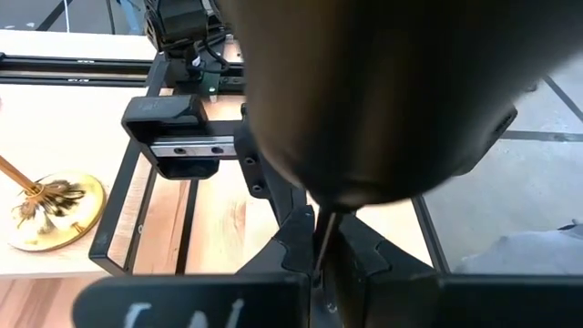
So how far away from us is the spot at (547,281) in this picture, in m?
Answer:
about 0.035 metres
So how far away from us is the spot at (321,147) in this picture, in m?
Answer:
about 0.062 metres
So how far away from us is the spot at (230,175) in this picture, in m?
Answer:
about 0.435 metres
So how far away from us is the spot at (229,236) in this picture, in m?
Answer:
about 0.379 metres
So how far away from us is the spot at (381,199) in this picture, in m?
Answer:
about 0.067 metres
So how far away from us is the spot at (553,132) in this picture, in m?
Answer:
about 1.771 metres
